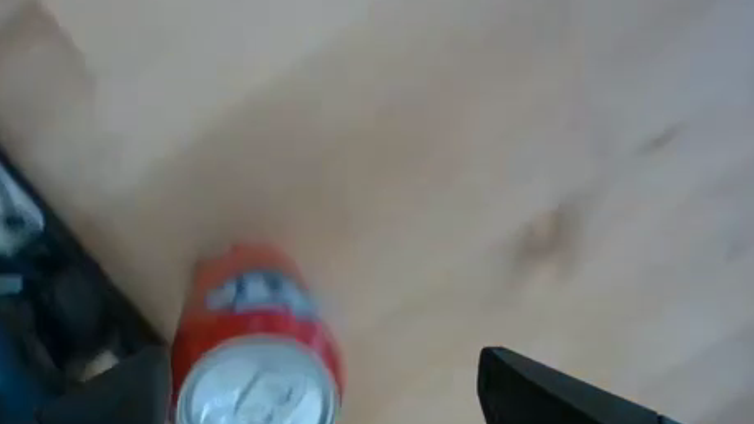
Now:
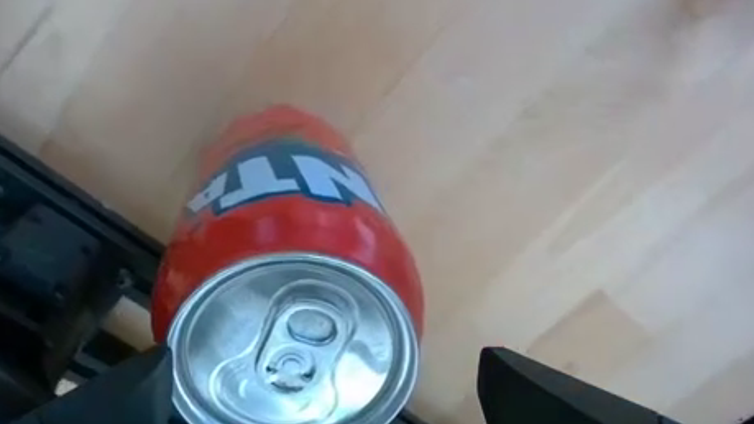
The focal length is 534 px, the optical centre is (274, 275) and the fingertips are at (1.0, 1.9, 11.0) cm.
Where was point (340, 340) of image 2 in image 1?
[291, 402]
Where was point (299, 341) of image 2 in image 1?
[265, 399]
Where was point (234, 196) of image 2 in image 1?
[240, 300]
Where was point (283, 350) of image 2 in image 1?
[253, 404]
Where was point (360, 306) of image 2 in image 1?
[308, 383]
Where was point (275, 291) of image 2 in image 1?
[256, 366]
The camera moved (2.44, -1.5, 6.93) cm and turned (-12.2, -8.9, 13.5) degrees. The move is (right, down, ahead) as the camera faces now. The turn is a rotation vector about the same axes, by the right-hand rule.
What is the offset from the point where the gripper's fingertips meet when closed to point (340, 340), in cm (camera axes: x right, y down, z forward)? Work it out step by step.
In image 1: (291, 402)
Lens distortion: small
With the camera's turn undone = (291, 402) rotated by (12.2, 8.9, -13.5) degrees = (389, 271)
Parallax in y = 271 - 340 = -69 px
Pixels from centre = 271 - 275 = -4 px
Depth = (focal length * move down - pixels from centre * move ahead) / parallax = (534 * (-1.5) - (-4) * 6.93) / (-69) = (-801 - (-27.72)) / (-69) = -773.28 / (-69) = 11.2 cm
Right of the camera = (x - centre x) * depth / focal length = (340 - 274) * 11.2 / 534 = 1.4 cm
Down from the camera = (y - centre y) * depth / focal length = (340 - 275) * 11.2 / 534 = 1.4 cm
From the fingertips = (right, down, depth) - fingertips = (1.4, 1.4, 11.2) - (1.0, 1.9, 11.0) = (0.4, -0.5, 0.2) cm
Between the fingers? yes
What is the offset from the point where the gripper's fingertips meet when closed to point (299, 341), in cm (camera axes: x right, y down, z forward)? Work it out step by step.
In image 1: (265, 399)
Lens distortion: small
With the camera's turn undone = (265, 399) rotated by (12.2, 8.9, -13.5) degrees = (363, 274)
Parallax in y = 274 - 341 = -67 px
Pixels from centre = 274 - 275 = -1 px
Depth = (focal length * move down - pixels from centre * move ahead) / parallax = (534 * (-1.5) - (-1) * 6.93) / (-67) = (-801 - (-6.93)) / (-67) = -794.07 / (-67) = 11.9 cm
Right of the camera = (x - centre x) * depth / focal length = (299 - 274) * 11.9 / 534 = 0.6 cm
Down from the camera = (y - centre y) * depth / focal length = (341 - 275) * 11.9 / 534 = 1.5 cm
From the fingertips = (right, down, depth) - fingertips = (0.6, 1.5, 11.9) - (1.0, 1.9, 11.0) = (-0.4, -0.4, 0.9) cm
Between the fingers? maybe
